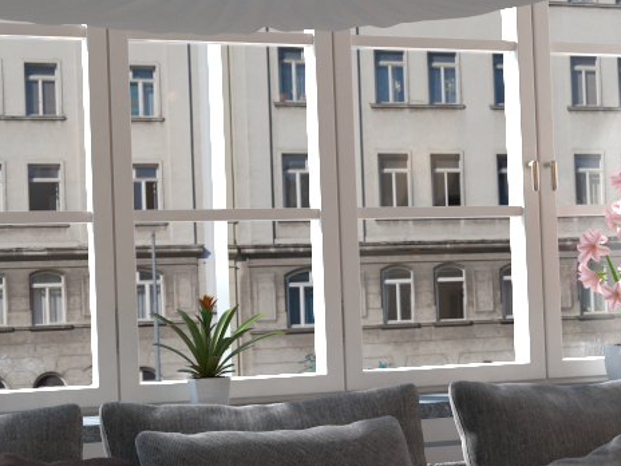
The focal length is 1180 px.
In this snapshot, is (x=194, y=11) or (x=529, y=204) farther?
(x=529, y=204)

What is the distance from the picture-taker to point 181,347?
56.4m

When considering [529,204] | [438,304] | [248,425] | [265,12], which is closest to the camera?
[265,12]

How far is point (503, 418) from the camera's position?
304cm

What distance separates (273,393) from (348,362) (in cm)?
25

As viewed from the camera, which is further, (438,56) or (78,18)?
(438,56)

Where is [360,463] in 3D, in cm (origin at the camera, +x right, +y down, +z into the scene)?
(12, 54, 274)

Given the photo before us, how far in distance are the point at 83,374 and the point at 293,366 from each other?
10.6 metres

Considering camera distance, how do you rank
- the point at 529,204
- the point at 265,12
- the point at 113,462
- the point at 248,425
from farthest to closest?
the point at 529,204 > the point at 248,425 > the point at 113,462 > the point at 265,12

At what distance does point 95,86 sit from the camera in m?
3.39

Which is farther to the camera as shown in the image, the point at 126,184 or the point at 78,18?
the point at 126,184

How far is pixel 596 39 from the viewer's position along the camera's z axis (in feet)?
172

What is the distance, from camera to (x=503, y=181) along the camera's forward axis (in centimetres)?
5273

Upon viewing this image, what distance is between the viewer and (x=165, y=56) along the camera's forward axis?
5733 cm

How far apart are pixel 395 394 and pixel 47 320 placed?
5537 centimetres

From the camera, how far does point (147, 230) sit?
57.0 metres

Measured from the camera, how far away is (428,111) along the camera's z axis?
176ft

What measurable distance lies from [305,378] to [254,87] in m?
51.8

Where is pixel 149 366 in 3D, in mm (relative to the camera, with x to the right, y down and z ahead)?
(-7730, 6384, 56334)

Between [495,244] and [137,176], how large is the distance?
1752 centimetres

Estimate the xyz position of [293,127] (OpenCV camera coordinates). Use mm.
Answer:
(-779, -4806, 54502)

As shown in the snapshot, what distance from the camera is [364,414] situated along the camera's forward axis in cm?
295

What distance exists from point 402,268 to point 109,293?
5017 centimetres
